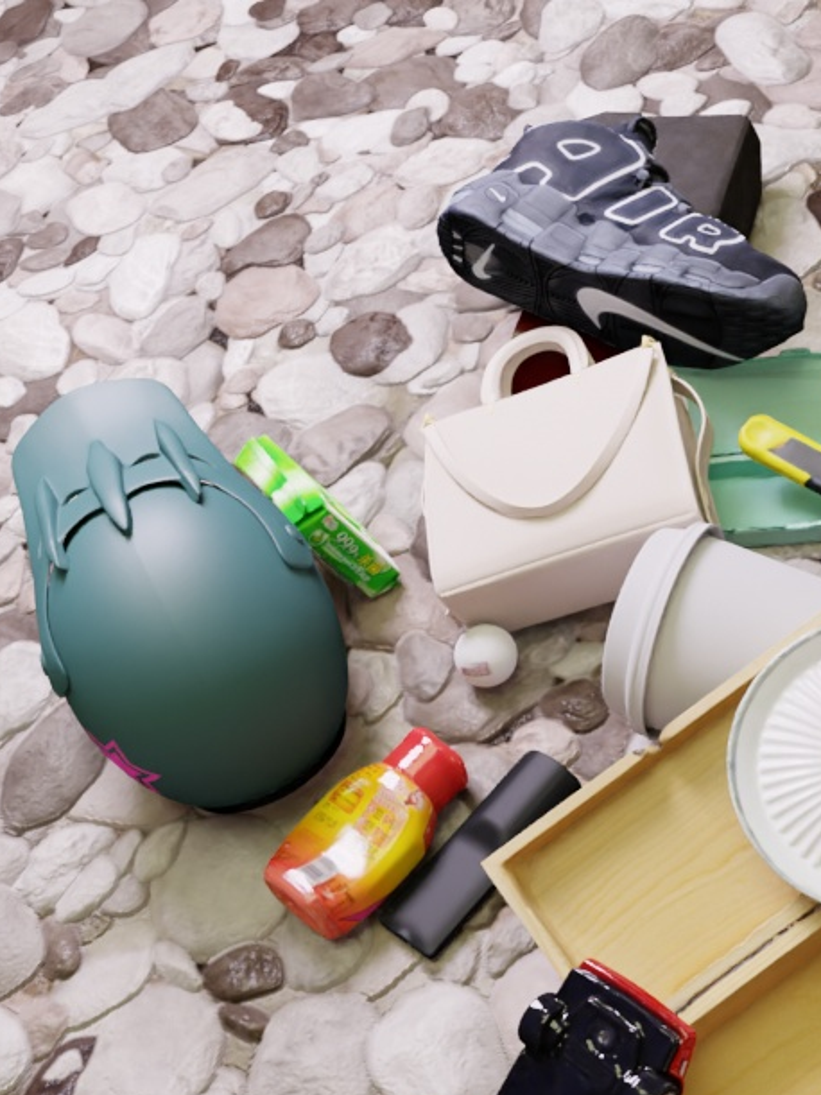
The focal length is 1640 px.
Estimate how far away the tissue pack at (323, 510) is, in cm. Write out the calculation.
Edges: (246, 441), (387, 592)
Actual span across the line of sight ≈ 14.0 cm
Span in the image = √((387 - 246)² + (592 - 441)²) = 207 px
Depth = focal length × actual span / span in the image = 1640 × 14.0 / 207 = 110.9 cm
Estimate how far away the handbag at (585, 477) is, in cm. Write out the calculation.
Edges: (553, 325), (551, 620)
Actual span across the line of sight ≈ 19.2 cm
Span in the image = √((553 - 551)² + (620 - 325)²) = 295 px
Depth = focal length × actual span / span in the image = 1640 × 19.2 / 295 = 106.7 cm
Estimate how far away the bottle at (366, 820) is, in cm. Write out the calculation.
Edges: (449, 744), (293, 914)
Actual span across the line of sight ≈ 13.8 cm
Span in the image = √((449 - 293)² + (914 - 744)²) = 231 px
Depth = focal length × actual span / span in the image = 1640 × 13.8 / 231 = 98.0 cm
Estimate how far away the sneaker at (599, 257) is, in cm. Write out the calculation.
Edges: (466, 184), (803, 327)
Actual span across the line of sight ≈ 24.5 cm
Span in the image = √((803 - 466)² + (327 - 184)²) = 366 px
Depth = focal length × actual span / span in the image = 1640 × 24.5 / 366 = 109.8 cm
